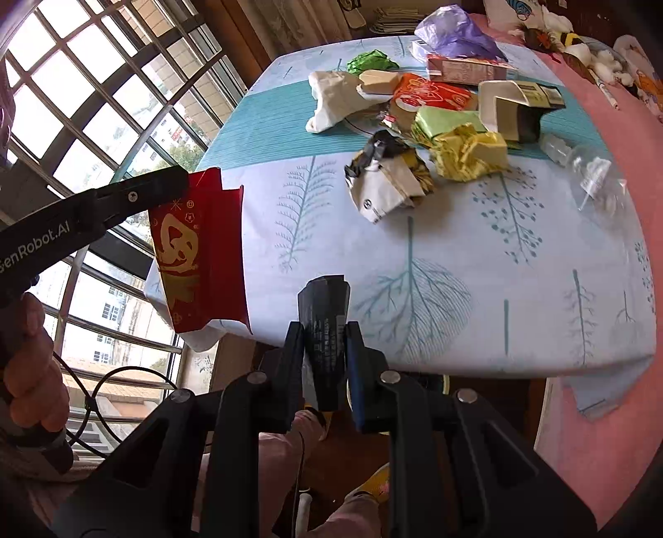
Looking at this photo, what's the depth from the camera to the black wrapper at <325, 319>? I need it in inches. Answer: ~4.4 inches
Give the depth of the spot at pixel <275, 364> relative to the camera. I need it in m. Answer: ~0.087 meters
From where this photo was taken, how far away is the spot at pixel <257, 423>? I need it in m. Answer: ~0.061 meters
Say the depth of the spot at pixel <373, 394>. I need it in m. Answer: ~0.071 meters
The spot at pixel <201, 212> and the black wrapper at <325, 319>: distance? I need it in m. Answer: ~0.107 meters
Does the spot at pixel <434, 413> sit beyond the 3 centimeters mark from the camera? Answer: yes
